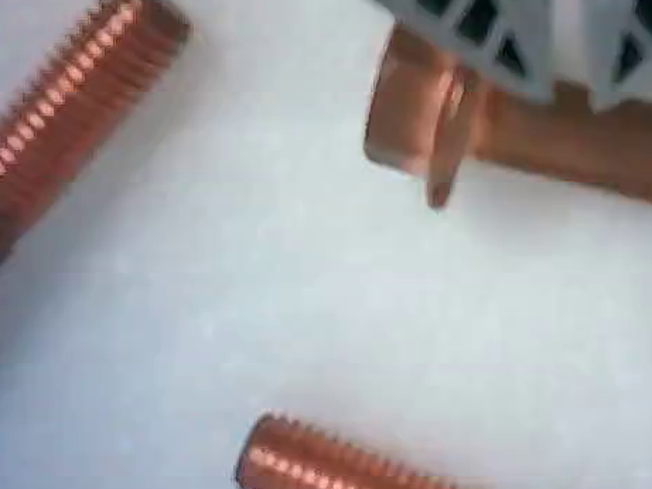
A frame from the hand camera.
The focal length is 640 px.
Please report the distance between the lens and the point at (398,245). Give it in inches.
about 5.8 in
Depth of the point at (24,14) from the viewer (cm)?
about 15.1 cm
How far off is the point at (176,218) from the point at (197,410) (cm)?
about 4.3 cm
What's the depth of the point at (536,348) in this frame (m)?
about 0.149 m
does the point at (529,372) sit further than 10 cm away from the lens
yes
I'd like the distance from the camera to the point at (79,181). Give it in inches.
about 5.9 in
